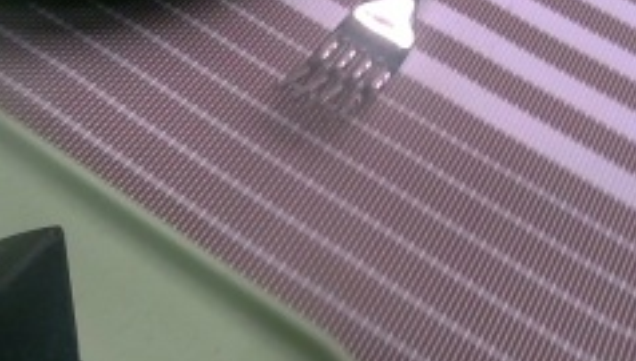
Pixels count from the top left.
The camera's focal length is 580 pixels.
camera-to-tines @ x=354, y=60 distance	7 inches
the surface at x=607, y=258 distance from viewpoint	7 inches
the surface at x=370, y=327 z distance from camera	6 inches
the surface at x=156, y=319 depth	6 inches
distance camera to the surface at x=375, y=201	7 inches
